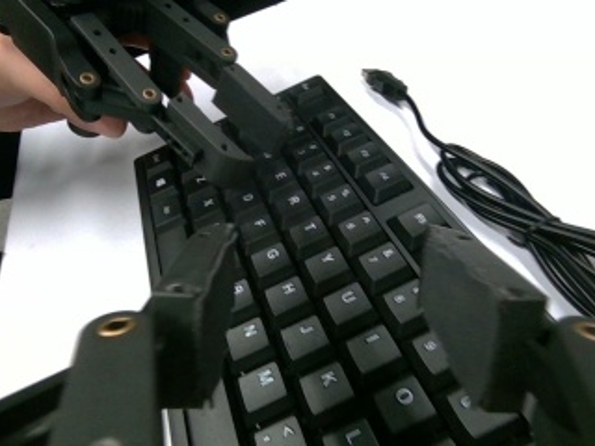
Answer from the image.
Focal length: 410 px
Prompt: From this vantage point, how far off is the spot at pixel (365,210)?
A. 0.248 m
B. 0.175 m
Response: B

Prompt: what depth is the spot at pixel (365,106) at
A. 0.548 m
B. 1.178 m
C. 2.532 m
D. 0.255 m
Response: D

Prompt: Depth of the spot at pixel (370,84) from the viewer?
A. 0.464 m
B. 0.261 m
C. 0.147 m
Response: B

